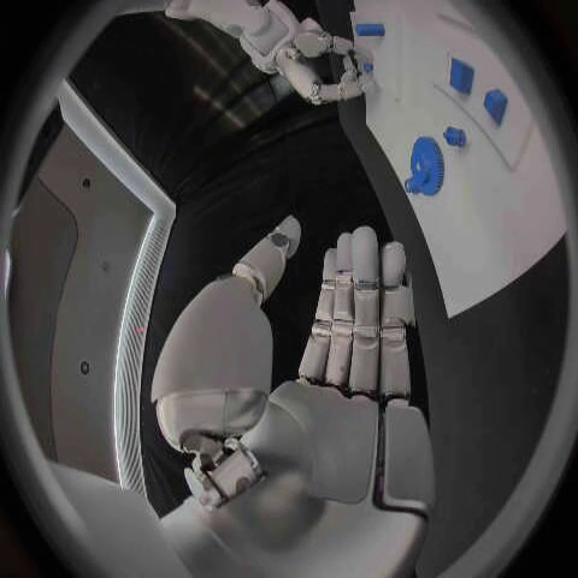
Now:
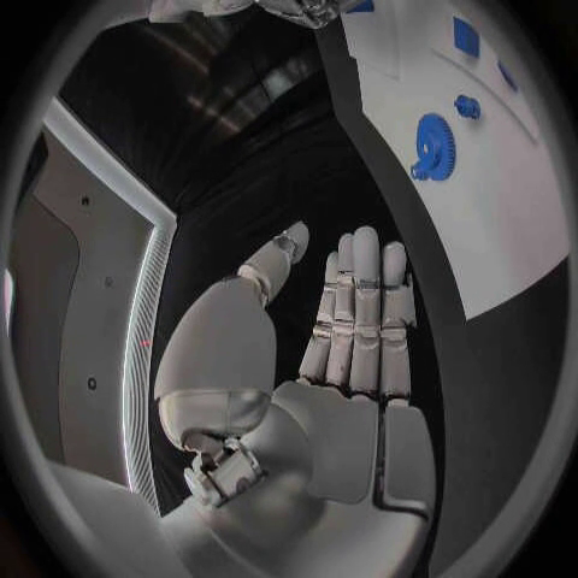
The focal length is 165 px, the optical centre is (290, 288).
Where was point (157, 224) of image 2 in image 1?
[156, 212]
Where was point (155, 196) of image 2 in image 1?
[156, 184]
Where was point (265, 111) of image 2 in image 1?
[271, 110]
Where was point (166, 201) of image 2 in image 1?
[167, 190]
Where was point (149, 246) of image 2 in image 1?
[148, 233]
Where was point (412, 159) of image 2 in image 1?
[406, 174]
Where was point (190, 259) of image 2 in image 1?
[188, 249]
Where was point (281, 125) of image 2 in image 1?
[285, 125]
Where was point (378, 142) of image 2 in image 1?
[378, 153]
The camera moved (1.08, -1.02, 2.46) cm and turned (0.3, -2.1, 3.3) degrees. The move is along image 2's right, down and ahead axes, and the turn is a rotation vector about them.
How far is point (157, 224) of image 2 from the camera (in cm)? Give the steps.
Same point in image 1: (156, 212)
Lens distortion: too large to triangulate
Depth by eye ≈ 121.9 cm
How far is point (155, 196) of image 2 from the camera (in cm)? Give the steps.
Same point in image 1: (156, 184)
Lens distortion: too large to triangulate
Depth by eye ≈ 119.7 cm
